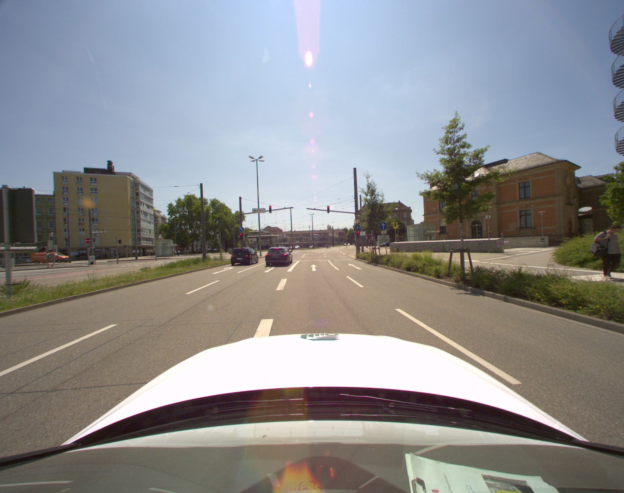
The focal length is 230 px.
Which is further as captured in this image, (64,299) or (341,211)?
(341,211)

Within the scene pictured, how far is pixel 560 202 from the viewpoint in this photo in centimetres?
3075

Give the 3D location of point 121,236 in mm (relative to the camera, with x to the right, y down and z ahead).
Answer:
(-53996, -2472, 64804)

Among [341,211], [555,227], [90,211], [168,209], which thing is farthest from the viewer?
[168,209]

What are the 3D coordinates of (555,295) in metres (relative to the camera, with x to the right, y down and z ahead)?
(5.37, 1.10, 5.24)

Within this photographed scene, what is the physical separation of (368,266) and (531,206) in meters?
32.3

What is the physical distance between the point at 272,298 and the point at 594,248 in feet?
34.6

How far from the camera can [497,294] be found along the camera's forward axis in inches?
249

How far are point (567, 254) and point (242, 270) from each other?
57.2 ft

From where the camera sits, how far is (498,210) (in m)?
36.1

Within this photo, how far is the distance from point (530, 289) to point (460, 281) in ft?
8.37

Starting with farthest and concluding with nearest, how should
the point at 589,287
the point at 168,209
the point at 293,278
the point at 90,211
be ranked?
1. the point at 168,209
2. the point at 90,211
3. the point at 293,278
4. the point at 589,287

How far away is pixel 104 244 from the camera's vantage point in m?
63.6

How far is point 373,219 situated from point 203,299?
16033 millimetres

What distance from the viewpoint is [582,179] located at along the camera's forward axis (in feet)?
165

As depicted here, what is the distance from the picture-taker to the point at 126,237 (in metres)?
65.2

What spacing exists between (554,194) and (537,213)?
9.50ft

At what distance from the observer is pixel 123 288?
28.9ft

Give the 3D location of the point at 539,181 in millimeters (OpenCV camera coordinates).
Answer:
(31014, -8693, 32480)

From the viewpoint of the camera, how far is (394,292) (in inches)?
292

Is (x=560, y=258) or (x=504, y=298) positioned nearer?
(x=504, y=298)

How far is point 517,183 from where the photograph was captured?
113ft

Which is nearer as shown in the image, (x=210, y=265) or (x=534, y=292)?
(x=534, y=292)
